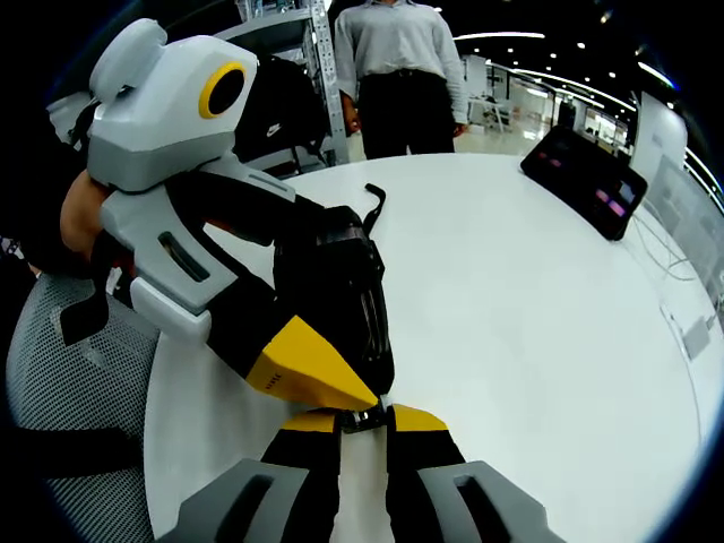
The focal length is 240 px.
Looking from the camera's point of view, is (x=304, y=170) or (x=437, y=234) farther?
(x=304, y=170)

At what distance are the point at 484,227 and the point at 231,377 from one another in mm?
278

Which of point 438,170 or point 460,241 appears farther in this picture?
point 438,170

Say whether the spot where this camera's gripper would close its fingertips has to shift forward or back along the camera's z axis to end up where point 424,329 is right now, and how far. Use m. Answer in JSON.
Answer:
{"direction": "forward", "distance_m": 0.038}

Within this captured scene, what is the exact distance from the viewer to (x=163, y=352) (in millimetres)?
174

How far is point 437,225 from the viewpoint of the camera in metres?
0.24

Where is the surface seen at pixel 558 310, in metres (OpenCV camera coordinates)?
(0.163, 0.018, 0.153)

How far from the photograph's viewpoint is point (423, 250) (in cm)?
21.6

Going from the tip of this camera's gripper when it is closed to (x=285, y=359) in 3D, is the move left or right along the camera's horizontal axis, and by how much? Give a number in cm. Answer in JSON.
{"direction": "left", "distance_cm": 2.8}

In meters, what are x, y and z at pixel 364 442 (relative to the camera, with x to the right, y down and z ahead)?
(0.000, 0.088, 0.117)

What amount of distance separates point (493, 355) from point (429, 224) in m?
0.15

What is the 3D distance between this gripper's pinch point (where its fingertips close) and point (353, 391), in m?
0.05

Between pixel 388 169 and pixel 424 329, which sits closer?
pixel 424 329

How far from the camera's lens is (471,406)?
12.3 centimetres

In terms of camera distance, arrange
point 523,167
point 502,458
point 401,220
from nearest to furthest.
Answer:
point 502,458
point 401,220
point 523,167

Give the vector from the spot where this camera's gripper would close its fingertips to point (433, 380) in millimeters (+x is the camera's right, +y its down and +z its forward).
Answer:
(39, -5, 13)

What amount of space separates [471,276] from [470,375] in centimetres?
8.7

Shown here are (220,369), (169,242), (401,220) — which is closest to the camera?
(169,242)

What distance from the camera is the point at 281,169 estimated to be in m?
0.93

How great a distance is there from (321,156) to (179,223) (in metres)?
1.03

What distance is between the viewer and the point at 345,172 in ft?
1.22

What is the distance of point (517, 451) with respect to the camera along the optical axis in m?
0.10

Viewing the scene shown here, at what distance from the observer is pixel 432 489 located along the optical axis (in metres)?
0.04

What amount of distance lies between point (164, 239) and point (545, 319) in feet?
0.79

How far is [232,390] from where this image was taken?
0.14 m

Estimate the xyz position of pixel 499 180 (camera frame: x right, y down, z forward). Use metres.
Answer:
(0.213, -0.172, 0.307)

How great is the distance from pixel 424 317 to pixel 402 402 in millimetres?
64
